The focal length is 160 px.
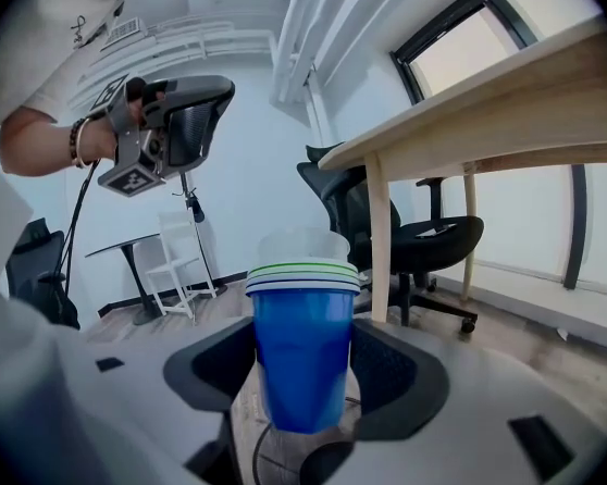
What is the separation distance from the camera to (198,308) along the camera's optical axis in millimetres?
1225

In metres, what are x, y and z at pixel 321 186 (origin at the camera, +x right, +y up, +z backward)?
(0.100, 0.312, -0.877)

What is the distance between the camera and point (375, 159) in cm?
32.4

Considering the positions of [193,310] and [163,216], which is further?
[193,310]

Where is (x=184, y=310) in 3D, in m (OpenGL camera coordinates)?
(-0.933, -0.539, -1.076)

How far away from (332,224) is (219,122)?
1.72 metres

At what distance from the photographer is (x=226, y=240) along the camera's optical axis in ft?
5.40

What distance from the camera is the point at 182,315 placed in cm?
111.5

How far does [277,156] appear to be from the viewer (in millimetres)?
1670

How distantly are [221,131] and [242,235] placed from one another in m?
1.17

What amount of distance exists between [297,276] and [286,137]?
2019 millimetres

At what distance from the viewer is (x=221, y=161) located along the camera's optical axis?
4.892 feet

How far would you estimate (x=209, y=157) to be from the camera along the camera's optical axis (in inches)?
56.85

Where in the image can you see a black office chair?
[412,236]

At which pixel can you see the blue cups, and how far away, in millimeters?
[305, 345], 69 millimeters

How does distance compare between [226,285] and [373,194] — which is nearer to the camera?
[373,194]

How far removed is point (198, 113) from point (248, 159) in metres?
1.66

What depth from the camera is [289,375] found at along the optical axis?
70 millimetres
